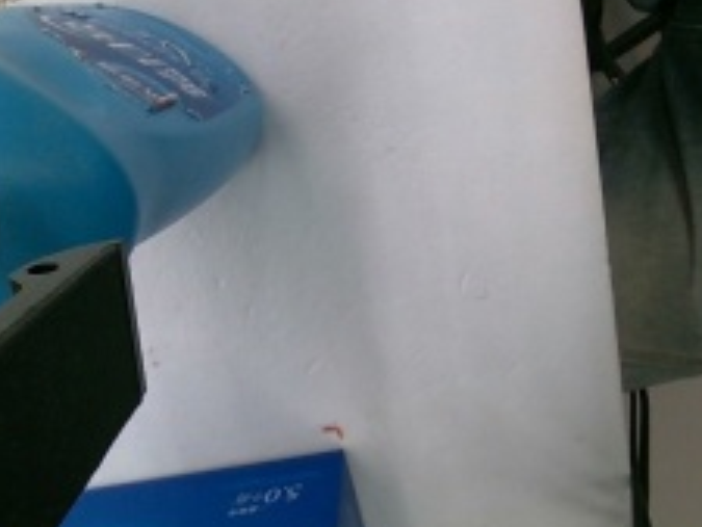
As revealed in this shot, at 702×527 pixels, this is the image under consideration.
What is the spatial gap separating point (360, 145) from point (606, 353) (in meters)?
0.159

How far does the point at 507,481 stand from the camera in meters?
0.354

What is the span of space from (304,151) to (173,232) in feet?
0.234

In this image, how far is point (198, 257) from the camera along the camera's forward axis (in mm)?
318

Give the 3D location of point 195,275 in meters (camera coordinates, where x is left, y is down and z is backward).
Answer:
(0.072, 0.006, -0.321)

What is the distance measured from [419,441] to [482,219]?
121 mm

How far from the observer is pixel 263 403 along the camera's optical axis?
34.3cm

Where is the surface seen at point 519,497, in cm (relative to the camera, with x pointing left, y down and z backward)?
(-9.0, 12.5, -35.8)

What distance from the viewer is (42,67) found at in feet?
0.508

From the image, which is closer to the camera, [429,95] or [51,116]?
[51,116]

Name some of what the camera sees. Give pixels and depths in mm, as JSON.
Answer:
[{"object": "bottle", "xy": [98, 110], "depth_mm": 153}, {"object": "label", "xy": [148, 60], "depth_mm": 211}]

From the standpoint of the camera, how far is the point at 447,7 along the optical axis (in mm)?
276

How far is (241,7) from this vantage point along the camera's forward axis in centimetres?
27.9

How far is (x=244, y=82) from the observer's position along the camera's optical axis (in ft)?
0.904

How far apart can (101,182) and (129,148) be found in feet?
0.049

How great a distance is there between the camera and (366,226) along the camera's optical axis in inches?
12.19

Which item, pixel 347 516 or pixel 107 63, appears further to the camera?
pixel 347 516

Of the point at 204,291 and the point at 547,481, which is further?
the point at 547,481
